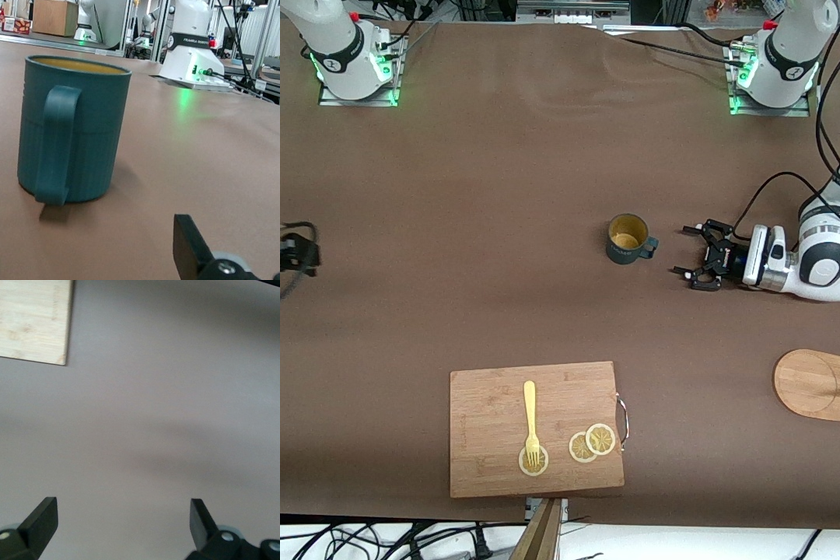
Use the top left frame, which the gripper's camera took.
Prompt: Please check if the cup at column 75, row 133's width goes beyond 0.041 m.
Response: Yes

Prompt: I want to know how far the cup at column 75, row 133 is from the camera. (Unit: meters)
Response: Approx. 0.220 m

